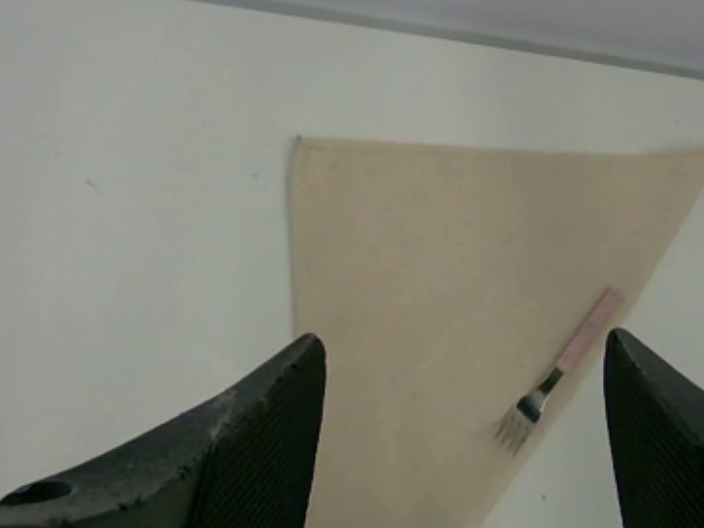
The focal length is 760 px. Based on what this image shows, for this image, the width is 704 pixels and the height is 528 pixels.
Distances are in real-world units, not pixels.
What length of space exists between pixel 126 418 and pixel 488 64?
0.512 metres

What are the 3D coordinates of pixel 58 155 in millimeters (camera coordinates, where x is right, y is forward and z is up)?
(-230, 640, 87)

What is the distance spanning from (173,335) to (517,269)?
29.9 cm

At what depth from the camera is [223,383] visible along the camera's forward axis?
57.5cm

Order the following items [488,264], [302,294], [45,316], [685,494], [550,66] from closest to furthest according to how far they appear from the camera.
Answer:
[685,494], [45,316], [302,294], [488,264], [550,66]

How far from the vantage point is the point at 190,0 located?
0.756 meters

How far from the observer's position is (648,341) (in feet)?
2.206

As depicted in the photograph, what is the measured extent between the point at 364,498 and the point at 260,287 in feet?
0.600

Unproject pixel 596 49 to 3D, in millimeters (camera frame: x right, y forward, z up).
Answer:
(292, 868, 257)

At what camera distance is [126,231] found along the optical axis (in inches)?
24.38

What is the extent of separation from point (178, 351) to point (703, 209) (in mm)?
552

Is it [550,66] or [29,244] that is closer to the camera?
[29,244]

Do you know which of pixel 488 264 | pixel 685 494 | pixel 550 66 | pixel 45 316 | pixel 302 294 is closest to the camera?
pixel 685 494

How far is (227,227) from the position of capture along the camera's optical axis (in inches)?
25.22

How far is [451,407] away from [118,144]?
0.348 meters

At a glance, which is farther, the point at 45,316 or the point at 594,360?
the point at 594,360

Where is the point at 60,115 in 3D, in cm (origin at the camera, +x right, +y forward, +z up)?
(-23.6, 65.9, 12.3)

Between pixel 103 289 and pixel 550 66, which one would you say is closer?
pixel 103 289

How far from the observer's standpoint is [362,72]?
76.0 cm

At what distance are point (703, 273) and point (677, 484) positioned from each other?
715 millimetres

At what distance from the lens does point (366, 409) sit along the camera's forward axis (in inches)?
23.11

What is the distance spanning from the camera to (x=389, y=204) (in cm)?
68.6

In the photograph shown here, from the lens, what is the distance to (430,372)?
0.612m
